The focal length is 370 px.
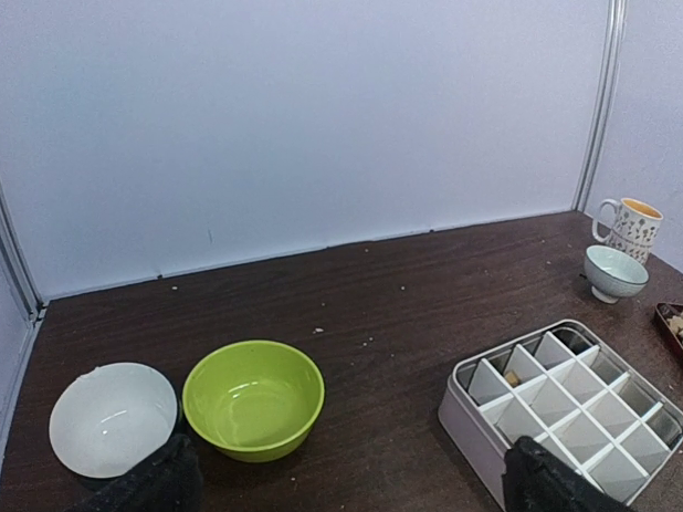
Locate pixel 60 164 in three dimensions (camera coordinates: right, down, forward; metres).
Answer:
(-0.380, -0.127, 0.395)

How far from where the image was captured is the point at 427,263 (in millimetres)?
550

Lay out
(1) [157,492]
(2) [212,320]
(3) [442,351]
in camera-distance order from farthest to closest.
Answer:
(2) [212,320], (3) [442,351], (1) [157,492]

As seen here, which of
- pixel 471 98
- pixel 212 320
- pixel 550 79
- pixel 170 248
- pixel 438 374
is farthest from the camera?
pixel 550 79

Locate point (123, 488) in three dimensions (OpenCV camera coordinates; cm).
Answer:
(-4.8, 5.0, 6.0)

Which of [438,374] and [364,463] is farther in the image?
[438,374]

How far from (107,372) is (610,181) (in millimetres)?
1043

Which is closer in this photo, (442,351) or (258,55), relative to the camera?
(442,351)

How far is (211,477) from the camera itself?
248 mm

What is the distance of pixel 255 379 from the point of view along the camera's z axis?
1.052 ft

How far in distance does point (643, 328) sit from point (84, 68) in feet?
2.753

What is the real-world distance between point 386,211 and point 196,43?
15.85 inches

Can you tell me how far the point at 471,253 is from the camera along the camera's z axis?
584 mm

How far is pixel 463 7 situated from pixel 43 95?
0.641m

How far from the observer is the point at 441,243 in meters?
0.609

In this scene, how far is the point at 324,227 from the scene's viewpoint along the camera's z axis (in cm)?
60.2

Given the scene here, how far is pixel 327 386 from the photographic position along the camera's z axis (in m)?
0.341

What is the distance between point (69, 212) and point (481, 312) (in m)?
0.579

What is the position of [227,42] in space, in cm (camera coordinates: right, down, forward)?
(-15.0, -27.9, 41.8)

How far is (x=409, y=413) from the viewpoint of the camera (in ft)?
1.031

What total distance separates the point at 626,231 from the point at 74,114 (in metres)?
0.863

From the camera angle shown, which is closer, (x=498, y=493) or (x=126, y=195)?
(x=498, y=493)

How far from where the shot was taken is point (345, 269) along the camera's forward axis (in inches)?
20.91
